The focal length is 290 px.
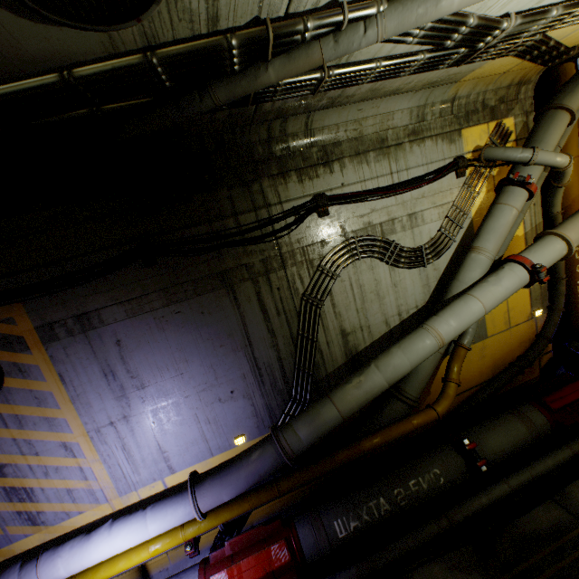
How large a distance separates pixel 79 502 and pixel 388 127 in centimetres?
843

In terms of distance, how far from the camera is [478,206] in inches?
237

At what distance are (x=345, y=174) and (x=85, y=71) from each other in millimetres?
3995

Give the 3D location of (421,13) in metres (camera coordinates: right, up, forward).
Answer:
(1.03, 2.15, 2.26)

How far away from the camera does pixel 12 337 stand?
14.0 ft

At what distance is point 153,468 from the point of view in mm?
5098

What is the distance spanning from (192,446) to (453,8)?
6.57 m

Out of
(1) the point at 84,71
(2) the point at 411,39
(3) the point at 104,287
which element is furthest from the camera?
(3) the point at 104,287

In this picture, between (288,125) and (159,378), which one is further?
(159,378)

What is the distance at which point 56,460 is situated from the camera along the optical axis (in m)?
4.67

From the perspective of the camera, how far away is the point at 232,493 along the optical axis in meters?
4.21

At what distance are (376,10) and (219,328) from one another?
4407 mm

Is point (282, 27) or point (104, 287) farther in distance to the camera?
point (104, 287)

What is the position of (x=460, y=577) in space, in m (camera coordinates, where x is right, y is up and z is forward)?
(2.56, -4.30, 4.32)

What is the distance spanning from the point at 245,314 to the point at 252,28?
150 inches

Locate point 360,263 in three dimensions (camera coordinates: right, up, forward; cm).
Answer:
(135, 49, 552)

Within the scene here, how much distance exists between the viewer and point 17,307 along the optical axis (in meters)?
4.23

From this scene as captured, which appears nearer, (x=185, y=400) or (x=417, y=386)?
(x=185, y=400)

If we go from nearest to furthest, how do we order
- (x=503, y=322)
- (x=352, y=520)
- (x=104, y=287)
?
(x=104, y=287)
(x=352, y=520)
(x=503, y=322)

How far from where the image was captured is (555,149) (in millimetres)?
5812

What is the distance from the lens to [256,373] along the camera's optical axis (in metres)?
5.32

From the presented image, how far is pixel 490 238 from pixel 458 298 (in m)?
1.39

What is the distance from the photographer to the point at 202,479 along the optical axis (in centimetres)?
426
